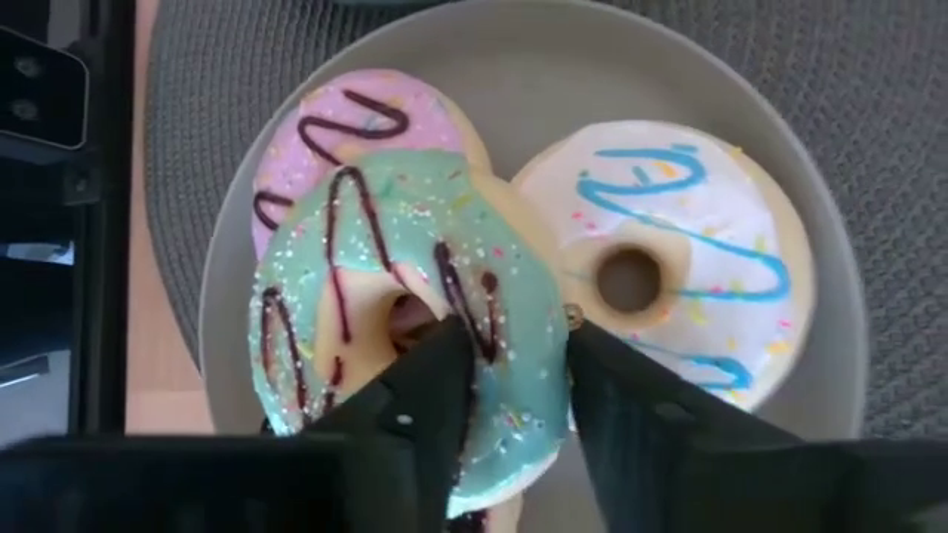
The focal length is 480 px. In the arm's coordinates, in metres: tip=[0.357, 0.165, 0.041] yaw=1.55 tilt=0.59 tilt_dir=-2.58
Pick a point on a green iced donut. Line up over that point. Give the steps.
Green iced donut: pixel (376, 236)
Spot straight below the gripper: (519, 348)
Error right in the picture ≈ -0.023 m
Error up in the picture ≈ 0.023 m
Picture right, in the arm's axes = (cos(yaw), sin(yaw)) = (cos(1.55), sin(1.55)) = (0.021, 1.000)
Picture up, in the arm's axes = (-sin(yaw), cos(yaw)) = (-1.000, 0.021)
Move = error right * picture right + error up * picture up = -0.023 * (0.021, 1.000) + 0.023 * (-1.000, 0.021) = (-0.023, -0.023) m
Target = tip + move = (0.357, 0.165) + (-0.023, -0.023) = (0.334, 0.142) m
Distance to move = sqrt((-0.023)^2 + (-0.023)^2) = 0.033 m
Lined up already (within 0.02 m)? 0.033 >= 0.02, so no
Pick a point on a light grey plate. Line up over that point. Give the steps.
Light grey plate: pixel (504, 43)
Spot straight below the gripper: (519, 348)
Error right in the picture ≈ -0.011 m
Error up in the picture ≈ 0.092 m
Picture right, in the arm's axes = (cos(yaw), sin(yaw)) = (cos(1.55), sin(1.55)) = (0.021, 1.000)
Picture up, in the arm's axes = (-sin(yaw), cos(yaw)) = (-1.000, 0.021)
Move = error right * picture right + error up * picture up = -0.011 * (0.021, 1.000) + 0.092 * (-1.000, 0.021) = (-0.092, -0.009) m
Target = tip + move = (0.357, 0.165) + (-0.092, -0.009) = (0.265, 0.156) m
Distance to move = sqrt((-0.092)^2 + (-0.009)^2) = 0.092 m
Lined up already (within 0.02 m)? 0.092 >= 0.02, so no
